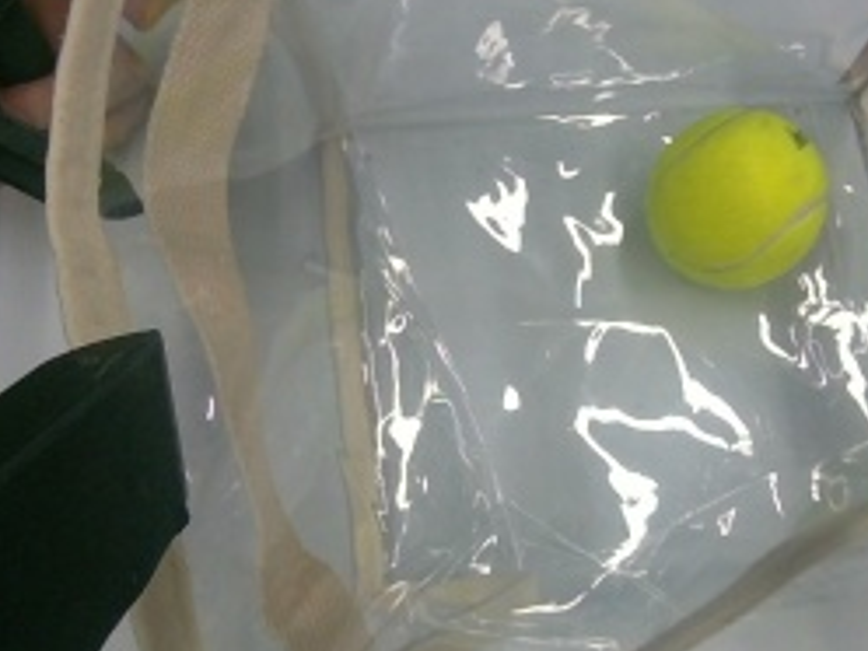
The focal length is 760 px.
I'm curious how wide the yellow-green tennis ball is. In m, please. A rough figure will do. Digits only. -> 0.06
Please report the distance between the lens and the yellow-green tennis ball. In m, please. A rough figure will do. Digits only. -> 0.26
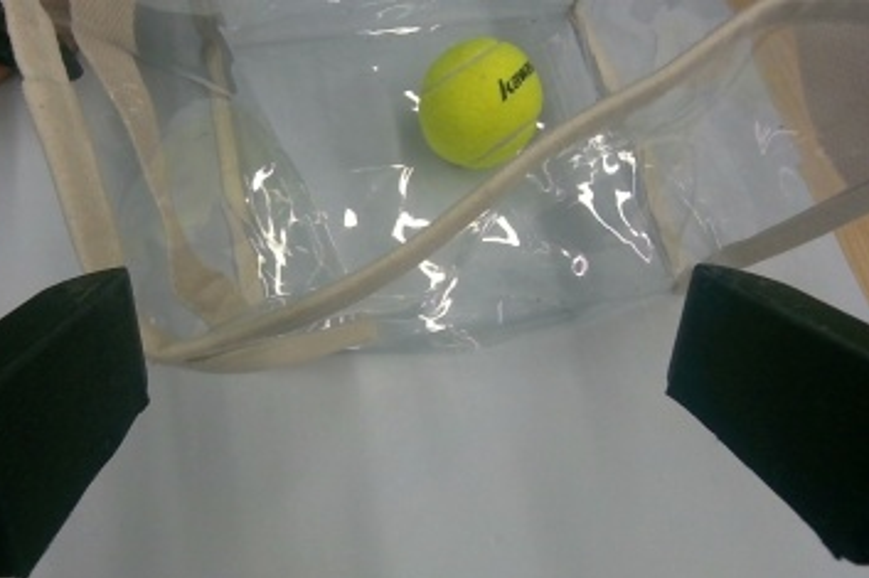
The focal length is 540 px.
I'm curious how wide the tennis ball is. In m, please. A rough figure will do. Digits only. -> 0.06
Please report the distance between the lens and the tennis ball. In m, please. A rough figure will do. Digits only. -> 0.27
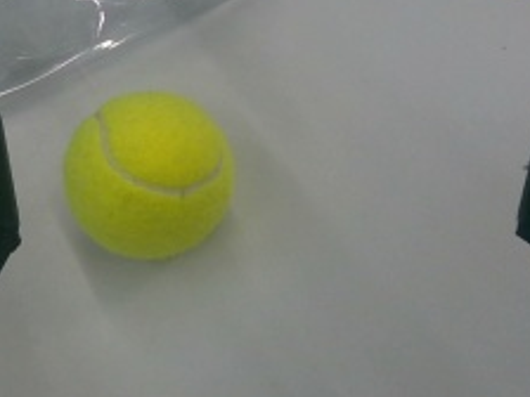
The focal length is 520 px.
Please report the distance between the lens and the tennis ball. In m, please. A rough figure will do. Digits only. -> 0.18
